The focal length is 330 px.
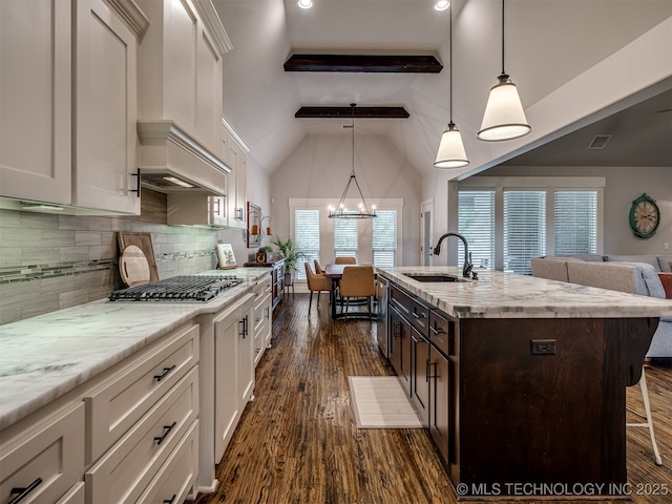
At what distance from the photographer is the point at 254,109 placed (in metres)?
4.50

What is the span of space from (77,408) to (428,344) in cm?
165

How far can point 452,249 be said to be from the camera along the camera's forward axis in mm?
5711

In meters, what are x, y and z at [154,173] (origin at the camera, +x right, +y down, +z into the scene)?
(-0.89, -0.38, 1.64)

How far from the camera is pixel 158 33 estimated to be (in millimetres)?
1620

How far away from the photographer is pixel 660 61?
2.10m

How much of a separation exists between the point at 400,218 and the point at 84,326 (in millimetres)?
7249

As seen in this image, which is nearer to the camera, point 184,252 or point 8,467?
point 8,467

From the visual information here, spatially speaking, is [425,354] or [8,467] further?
[425,354]

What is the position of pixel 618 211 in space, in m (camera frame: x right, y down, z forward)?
(5.75, -0.82, 6.77)

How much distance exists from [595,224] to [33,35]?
27.7 feet

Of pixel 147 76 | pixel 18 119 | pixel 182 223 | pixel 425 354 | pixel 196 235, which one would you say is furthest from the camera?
pixel 196 235

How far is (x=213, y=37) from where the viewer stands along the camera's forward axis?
2279mm

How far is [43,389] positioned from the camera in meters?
0.70

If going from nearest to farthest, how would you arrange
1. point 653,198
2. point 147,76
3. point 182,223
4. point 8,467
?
point 8,467 < point 147,76 < point 182,223 < point 653,198

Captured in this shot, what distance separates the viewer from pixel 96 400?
2.79 ft

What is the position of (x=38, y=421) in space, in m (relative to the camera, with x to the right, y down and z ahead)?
(-0.62, 0.35, 0.69)

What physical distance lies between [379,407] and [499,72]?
3455mm

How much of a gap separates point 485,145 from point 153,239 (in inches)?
158

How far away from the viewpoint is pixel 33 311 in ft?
4.48

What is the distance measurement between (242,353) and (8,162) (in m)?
1.60

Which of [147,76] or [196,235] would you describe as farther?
[196,235]

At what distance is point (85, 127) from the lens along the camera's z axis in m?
1.20
